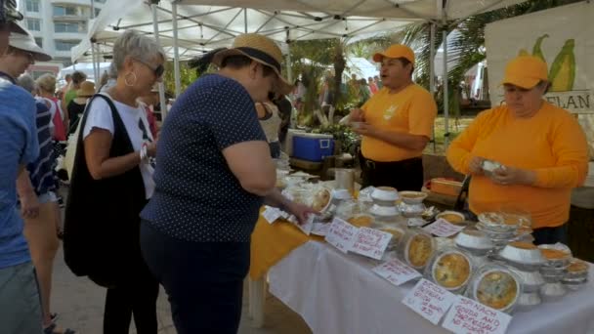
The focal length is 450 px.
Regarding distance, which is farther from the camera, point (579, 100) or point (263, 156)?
point (579, 100)

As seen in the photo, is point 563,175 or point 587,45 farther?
point 587,45

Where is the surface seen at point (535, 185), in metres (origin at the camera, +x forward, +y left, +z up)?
(1.76, -0.94, -0.07)

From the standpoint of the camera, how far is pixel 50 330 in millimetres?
2484

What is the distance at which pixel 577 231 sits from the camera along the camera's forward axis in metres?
3.32

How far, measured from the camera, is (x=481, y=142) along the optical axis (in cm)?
206

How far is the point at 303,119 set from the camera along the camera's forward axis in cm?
1091

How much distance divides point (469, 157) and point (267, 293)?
1744 mm

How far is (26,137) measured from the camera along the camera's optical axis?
1.12 metres

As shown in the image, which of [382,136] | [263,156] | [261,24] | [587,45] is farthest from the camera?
[261,24]

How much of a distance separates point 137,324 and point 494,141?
5.76 ft

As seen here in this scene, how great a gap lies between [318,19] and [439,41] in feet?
6.88

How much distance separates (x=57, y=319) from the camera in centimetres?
277

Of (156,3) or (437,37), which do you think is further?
(437,37)

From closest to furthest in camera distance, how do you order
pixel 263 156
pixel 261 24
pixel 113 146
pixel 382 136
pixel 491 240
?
1. pixel 263 156
2. pixel 491 240
3. pixel 113 146
4. pixel 382 136
5. pixel 261 24

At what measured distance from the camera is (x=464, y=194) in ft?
8.81

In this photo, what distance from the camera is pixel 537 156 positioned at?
1.84 metres

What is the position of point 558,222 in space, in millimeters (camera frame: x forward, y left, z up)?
(1901, -1112, -235)

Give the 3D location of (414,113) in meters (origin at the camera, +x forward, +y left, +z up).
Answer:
(2.48, -0.65, 0.30)

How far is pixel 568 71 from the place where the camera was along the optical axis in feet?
11.2

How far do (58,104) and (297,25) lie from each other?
3149 millimetres

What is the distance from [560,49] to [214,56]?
3.13 meters

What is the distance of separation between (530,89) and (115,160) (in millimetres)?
1691
